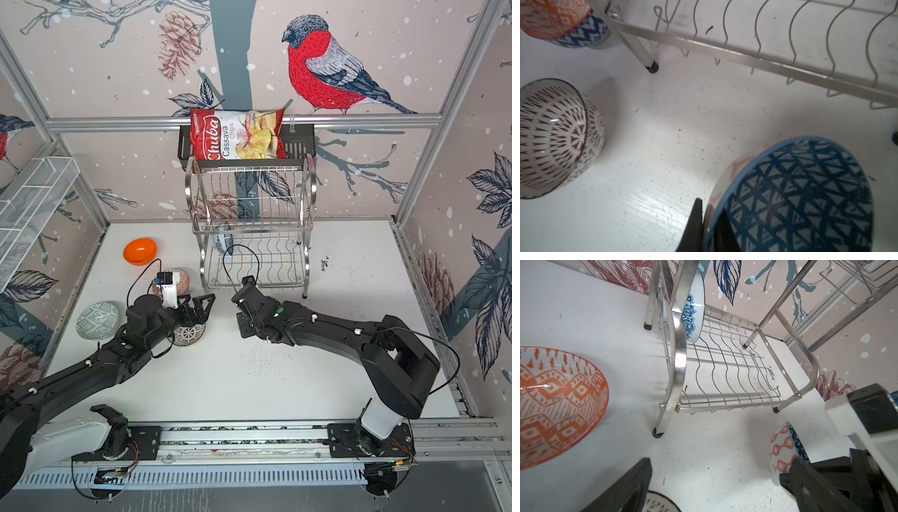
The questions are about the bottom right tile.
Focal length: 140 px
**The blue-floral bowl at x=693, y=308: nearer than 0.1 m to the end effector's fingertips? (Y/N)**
N

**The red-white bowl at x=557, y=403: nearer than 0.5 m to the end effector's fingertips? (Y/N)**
Y

